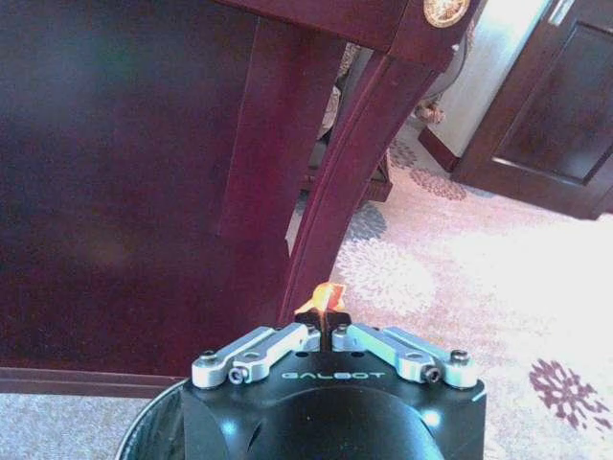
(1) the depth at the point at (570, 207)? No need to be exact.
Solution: 1.8 m
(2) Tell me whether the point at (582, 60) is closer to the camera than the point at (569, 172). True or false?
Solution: true
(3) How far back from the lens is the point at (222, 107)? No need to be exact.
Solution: 0.7 m
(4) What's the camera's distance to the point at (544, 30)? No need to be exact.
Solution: 1.4 m
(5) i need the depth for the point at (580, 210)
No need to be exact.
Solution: 1.8 m
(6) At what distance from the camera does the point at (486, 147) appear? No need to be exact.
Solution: 1.7 m
